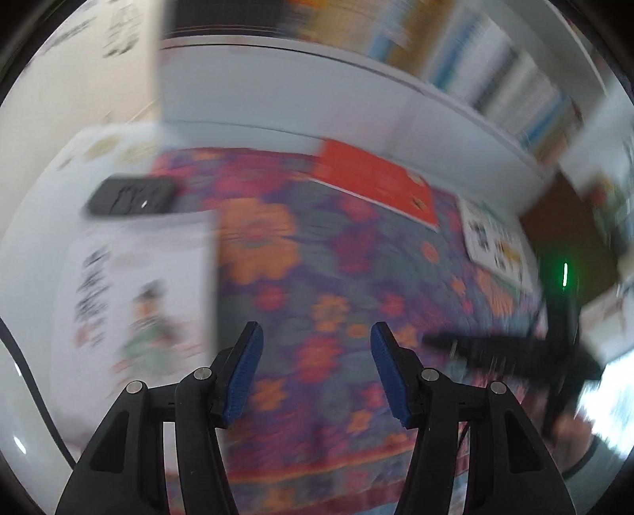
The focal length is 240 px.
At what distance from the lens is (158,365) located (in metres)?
0.125

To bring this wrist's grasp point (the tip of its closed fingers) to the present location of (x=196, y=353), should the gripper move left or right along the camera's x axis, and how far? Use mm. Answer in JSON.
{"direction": "left", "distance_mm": 76}

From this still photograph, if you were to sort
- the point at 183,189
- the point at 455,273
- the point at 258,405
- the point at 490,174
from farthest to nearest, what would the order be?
1. the point at 490,174
2. the point at 455,273
3. the point at 183,189
4. the point at 258,405

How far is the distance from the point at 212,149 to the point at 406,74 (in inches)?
13.94

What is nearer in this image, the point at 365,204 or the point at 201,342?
the point at 201,342

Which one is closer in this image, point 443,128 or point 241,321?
point 241,321

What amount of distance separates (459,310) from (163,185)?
16.49 inches

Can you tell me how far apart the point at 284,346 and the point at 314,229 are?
140 millimetres

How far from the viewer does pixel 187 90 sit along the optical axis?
31.3cm

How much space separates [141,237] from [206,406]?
0.166m

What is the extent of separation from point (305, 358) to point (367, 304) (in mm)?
90

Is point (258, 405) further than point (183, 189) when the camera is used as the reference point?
No

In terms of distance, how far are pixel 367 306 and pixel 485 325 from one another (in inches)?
7.82

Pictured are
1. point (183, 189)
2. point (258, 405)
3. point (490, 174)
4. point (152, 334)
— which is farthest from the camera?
point (490, 174)

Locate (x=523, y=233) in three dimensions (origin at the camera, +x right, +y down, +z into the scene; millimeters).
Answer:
(585, -86, 496)

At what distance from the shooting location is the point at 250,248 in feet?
0.824

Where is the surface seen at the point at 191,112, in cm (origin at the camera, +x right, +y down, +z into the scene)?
(-23.2, -28.6, 35.3)

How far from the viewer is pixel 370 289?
10.43 inches

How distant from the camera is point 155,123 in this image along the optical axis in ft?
1.160

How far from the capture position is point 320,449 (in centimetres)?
16.7

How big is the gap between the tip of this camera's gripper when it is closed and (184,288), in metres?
0.097

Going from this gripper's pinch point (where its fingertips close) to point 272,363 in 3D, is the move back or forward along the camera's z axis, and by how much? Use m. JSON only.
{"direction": "forward", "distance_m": 0.068}

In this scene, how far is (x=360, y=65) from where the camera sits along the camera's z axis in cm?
30.3

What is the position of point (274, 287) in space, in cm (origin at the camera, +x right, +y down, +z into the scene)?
(-3.9, 2.3, 23.7)

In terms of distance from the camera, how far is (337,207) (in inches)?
12.50

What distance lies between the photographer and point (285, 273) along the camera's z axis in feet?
0.810

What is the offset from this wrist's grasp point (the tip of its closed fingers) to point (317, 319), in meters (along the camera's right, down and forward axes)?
(0.003, 0.018, 0.100)
